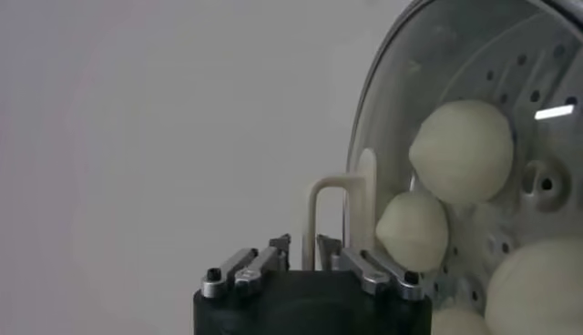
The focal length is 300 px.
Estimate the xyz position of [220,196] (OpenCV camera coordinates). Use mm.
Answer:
(-121, 41, 516)

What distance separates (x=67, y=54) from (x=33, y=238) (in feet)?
0.981

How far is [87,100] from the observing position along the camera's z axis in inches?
18.44

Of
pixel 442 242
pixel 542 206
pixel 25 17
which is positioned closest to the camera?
pixel 542 206

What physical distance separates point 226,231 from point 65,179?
0.874 ft

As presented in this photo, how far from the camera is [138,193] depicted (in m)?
0.495

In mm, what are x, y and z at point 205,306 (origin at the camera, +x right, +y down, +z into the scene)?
(-41, 64, 142)

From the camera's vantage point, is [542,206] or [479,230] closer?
[542,206]

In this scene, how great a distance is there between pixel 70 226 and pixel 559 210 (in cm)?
59.6

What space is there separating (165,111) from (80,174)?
0.542 ft

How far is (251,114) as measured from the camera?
0.514 m

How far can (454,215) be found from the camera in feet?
0.796

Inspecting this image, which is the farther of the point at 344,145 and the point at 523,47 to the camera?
the point at 344,145

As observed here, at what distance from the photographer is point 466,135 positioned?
18.8cm

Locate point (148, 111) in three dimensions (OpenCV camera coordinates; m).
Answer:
(-0.232, -0.098, 0.482)

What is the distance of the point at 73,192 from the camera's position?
1.556 feet

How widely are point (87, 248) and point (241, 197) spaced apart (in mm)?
261

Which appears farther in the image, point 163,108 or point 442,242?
point 163,108

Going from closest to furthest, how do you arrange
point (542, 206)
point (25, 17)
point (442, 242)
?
point (542, 206) < point (442, 242) < point (25, 17)

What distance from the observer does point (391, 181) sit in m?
0.299

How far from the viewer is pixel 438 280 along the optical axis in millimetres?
259

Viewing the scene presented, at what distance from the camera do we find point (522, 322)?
0.120 metres

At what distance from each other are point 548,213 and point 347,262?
4.40 inches
